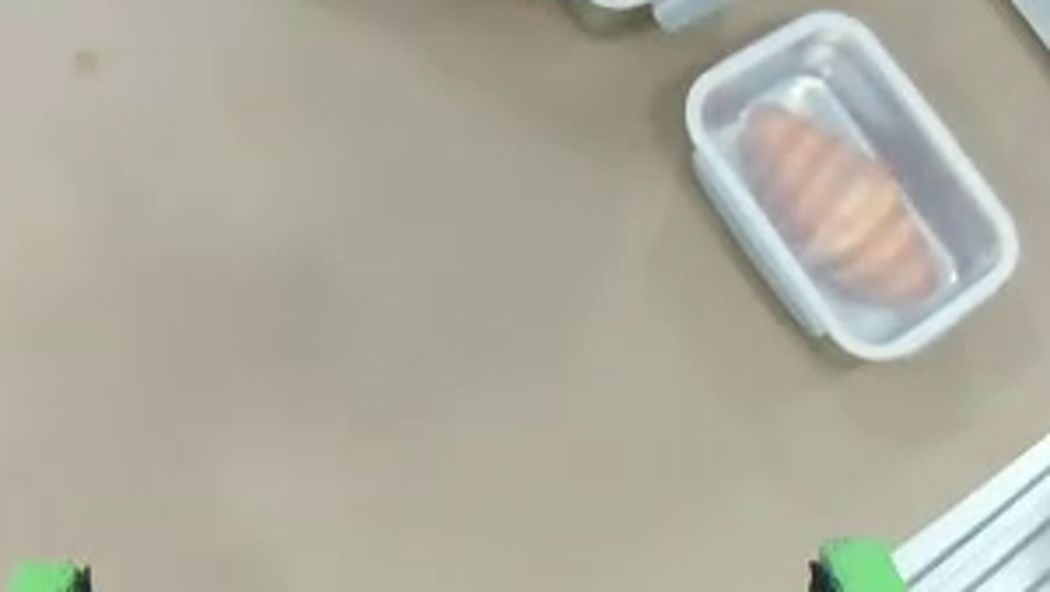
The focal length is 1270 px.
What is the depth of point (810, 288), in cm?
67.0
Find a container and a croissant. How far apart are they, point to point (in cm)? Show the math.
Container: at (824, 71), depth: about 75.1 cm
Croissant: at (831, 197), depth: about 72.3 cm
Offset across the image: about 7.8 cm
Depth offset = 75.1 - 72.3 = 2.8 cm
Distance = sqrt(offset across the image^2 + depth offset^2) = sqrt(7.8^2 + 2.8^2) = 8.3 cm
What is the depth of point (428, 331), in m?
0.71
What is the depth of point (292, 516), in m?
0.67
